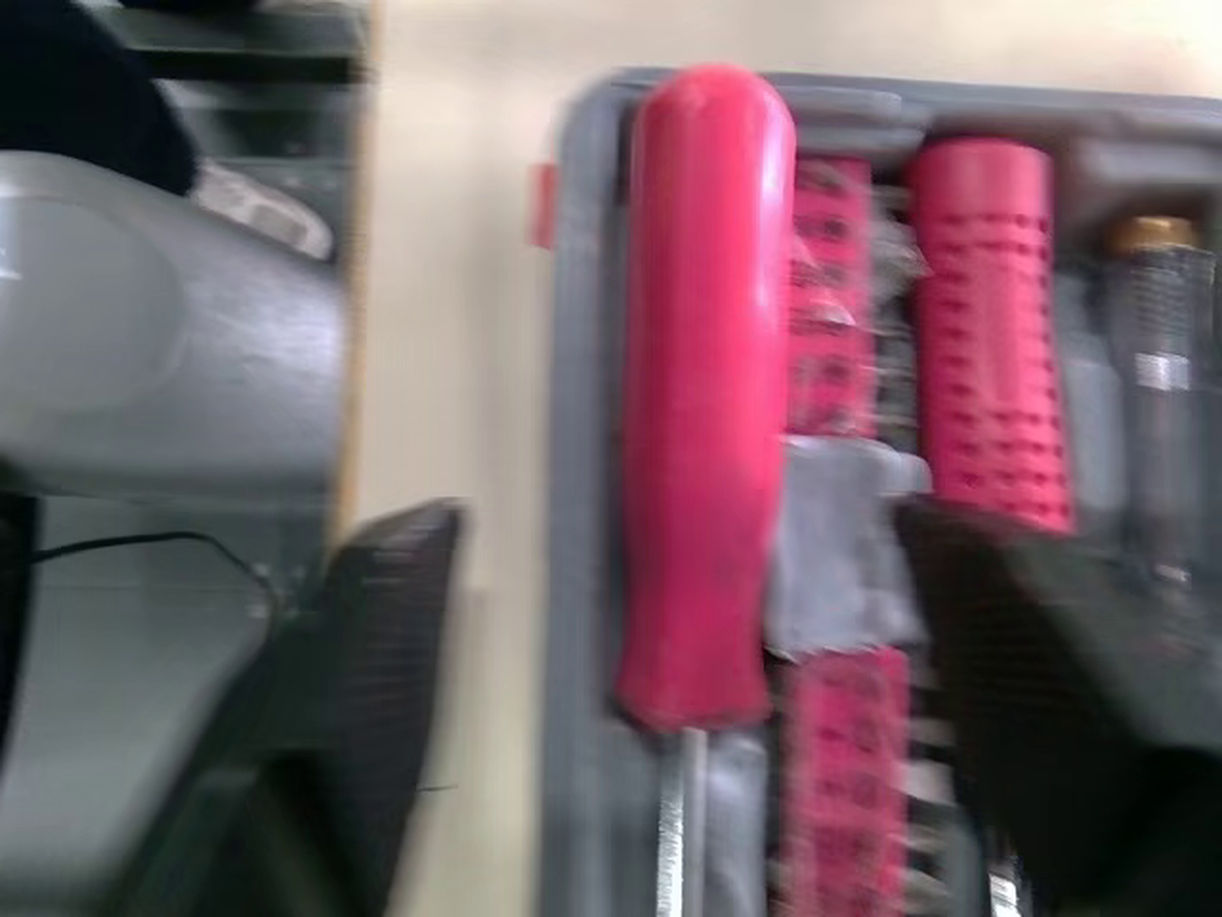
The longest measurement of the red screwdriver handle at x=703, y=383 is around 95mm.
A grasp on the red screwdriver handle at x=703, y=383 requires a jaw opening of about 23mm.
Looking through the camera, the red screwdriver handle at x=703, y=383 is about 104mm away.
